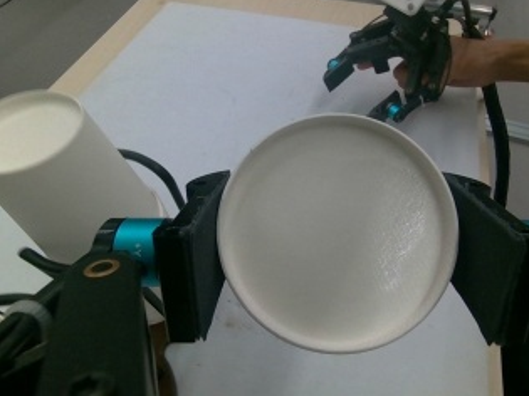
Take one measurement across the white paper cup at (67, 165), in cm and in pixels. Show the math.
True size ≈ 5.6 cm
Edges: (9, 213), (103, 136)
Size in the image = √((103 − 9)² + (213 − 136)²) = 122 px
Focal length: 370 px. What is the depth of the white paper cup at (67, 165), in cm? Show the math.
Distance = focal length × true size / size in the image = 370 × 5.6 / 122 = 17.0 cm
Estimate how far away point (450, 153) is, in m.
0.419
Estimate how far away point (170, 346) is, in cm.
29.4
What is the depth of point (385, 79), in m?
0.496
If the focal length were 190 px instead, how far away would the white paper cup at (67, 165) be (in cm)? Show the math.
Distance = focal length × true size / size in the image = 190 × 5.6 / 122 = 8.7 cm
